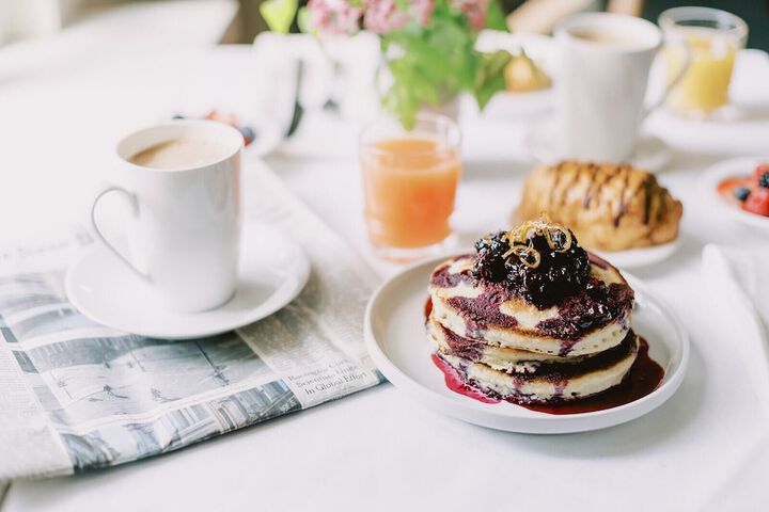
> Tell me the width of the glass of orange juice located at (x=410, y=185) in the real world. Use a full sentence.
The glass of orange juice located at (x=410, y=185) measures 2.6 inches across.
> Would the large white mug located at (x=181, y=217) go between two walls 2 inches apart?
no
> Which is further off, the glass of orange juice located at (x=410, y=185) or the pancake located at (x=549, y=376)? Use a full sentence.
Of the glass of orange juice located at (x=410, y=185) and the pancake located at (x=549, y=376), the one farther from the camera is the glass of orange juice.
